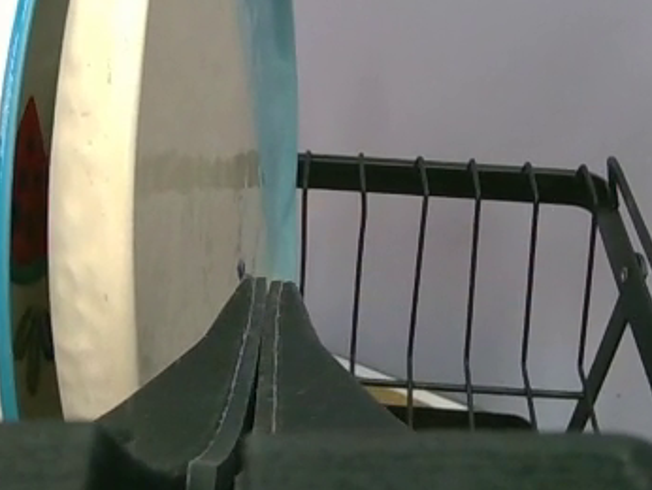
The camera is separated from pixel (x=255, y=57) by 23.5 cm.
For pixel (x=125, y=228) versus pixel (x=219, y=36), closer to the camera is pixel (x=125, y=228).
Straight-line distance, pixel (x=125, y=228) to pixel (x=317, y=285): 45.9 cm.
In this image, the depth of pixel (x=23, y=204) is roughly 11.2 cm.
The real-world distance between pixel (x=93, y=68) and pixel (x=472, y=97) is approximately 36.6 cm.
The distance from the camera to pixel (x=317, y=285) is 56.1 cm.
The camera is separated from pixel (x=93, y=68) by 10.7 cm.
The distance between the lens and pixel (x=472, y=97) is 44.5 cm.
